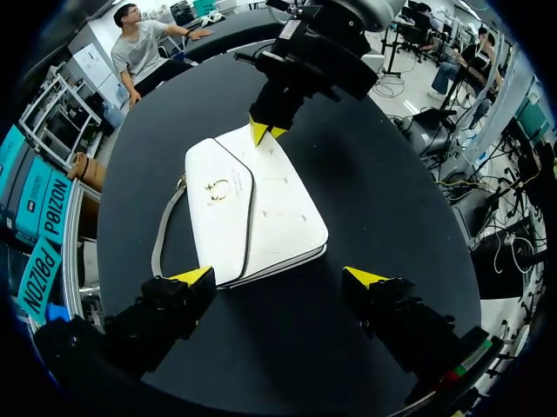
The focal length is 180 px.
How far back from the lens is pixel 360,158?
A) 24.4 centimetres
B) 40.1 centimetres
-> A)
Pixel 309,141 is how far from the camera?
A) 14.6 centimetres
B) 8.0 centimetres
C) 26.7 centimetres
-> C)
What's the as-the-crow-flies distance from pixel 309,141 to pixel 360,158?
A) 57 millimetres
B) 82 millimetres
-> B)
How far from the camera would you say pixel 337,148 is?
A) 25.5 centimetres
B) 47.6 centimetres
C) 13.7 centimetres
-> A)
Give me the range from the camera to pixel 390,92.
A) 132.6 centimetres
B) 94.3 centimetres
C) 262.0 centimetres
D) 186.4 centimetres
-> A)
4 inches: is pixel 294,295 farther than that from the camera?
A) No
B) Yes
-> B)
